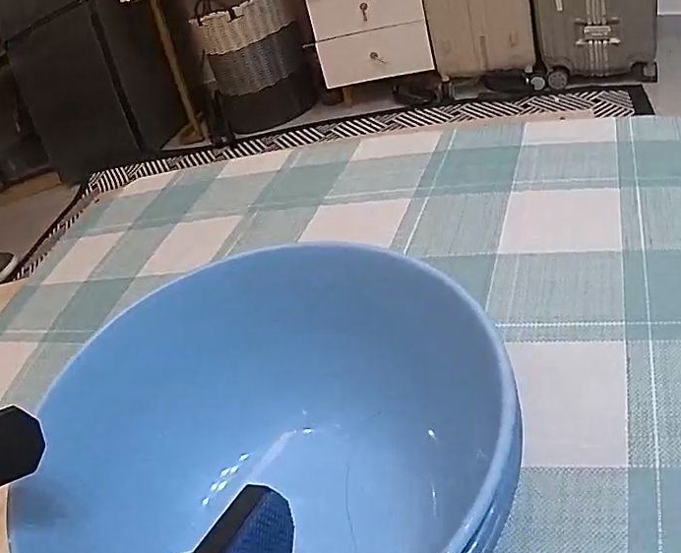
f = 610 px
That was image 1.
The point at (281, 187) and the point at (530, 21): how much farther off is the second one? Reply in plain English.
Taking the point at (281, 187) as the reference, the point at (530, 21) is farther away by 112.9 cm.
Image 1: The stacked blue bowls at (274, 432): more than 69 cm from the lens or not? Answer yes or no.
No.
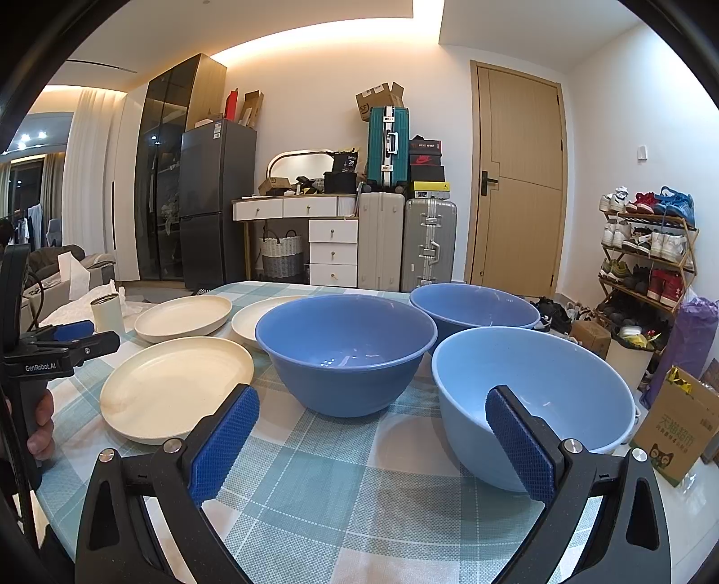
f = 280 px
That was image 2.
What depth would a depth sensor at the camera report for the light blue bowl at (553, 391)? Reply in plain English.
The light blue bowl at (553, 391) has a depth from the camera of 23.6 cm.
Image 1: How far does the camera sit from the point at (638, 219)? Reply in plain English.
The point at (638, 219) appears at a camera distance of 38.0 cm.
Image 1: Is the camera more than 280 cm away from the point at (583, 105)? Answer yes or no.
No.
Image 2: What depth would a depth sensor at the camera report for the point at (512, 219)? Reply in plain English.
The estimated depth of the point at (512, 219) from the camera is 237.3 cm.
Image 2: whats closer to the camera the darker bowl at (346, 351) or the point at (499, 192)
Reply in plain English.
In the depth comparison of the darker bowl at (346, 351) and the point at (499, 192), the closer one is the darker bowl at (346, 351).
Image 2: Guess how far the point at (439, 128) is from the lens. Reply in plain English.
From where the picture was taken, the point at (439, 128) is about 213.1 cm away.
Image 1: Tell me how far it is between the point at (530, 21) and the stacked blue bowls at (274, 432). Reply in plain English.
distance from the point at (530, 21) to the stacked blue bowls at (274, 432) is roughly 178.0 cm
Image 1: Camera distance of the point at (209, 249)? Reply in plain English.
From the lens, the point at (209, 249) is about 53.3 cm away.
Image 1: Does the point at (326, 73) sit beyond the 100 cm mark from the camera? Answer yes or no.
Yes.
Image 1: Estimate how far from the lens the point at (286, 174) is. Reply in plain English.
The distance from the camera to the point at (286, 174) is 60.4 cm.
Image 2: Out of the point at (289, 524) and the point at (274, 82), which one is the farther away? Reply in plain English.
Of the point at (289, 524) and the point at (274, 82), the camera is farther from the point at (274, 82).
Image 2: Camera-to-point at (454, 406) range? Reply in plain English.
The point at (454, 406) is at a depth of 16.0 cm.
